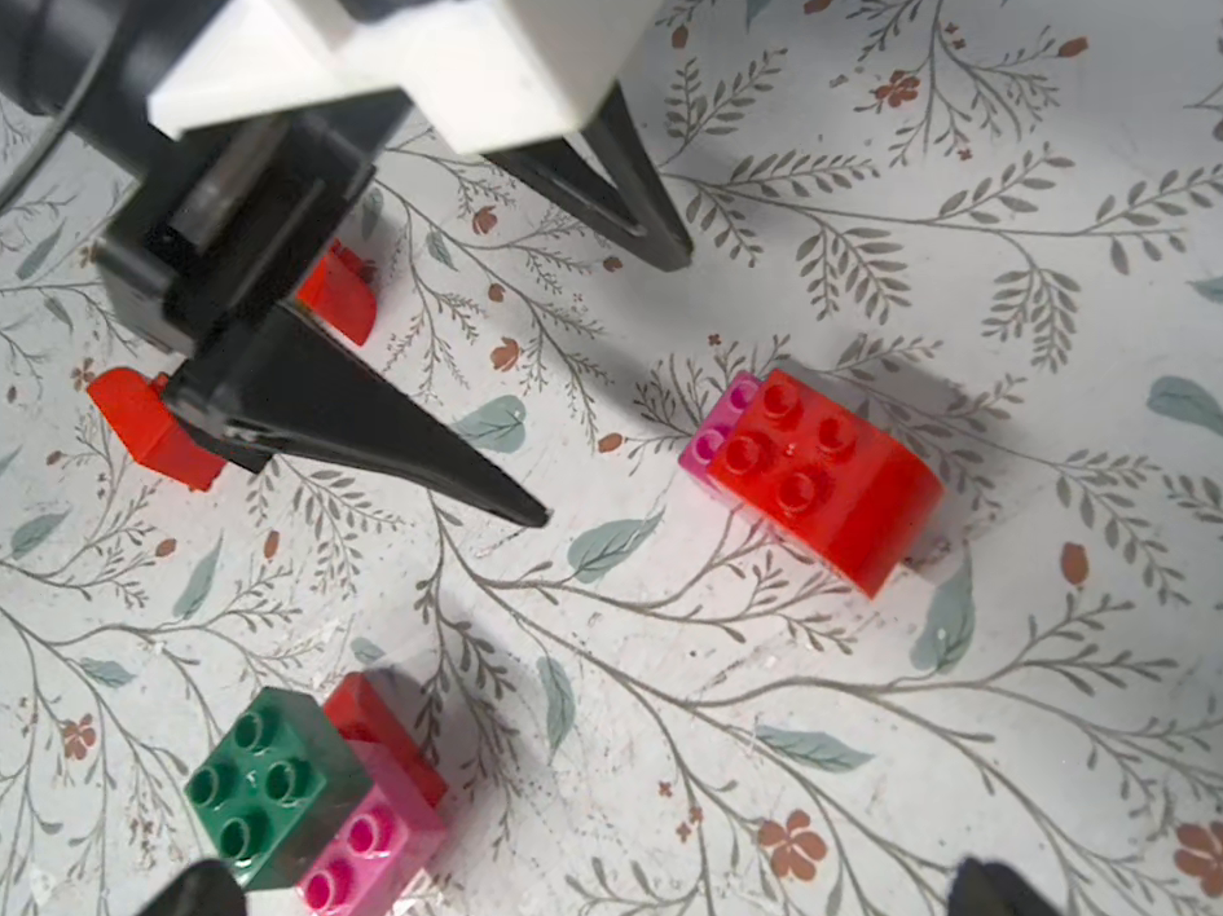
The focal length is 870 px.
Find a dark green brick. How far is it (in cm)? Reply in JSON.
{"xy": [277, 785], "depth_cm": 20.9}
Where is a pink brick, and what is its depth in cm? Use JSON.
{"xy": [735, 404], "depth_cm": 24.3}
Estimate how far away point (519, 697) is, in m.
0.258
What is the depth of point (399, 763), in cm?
24.5
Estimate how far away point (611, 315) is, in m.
0.294
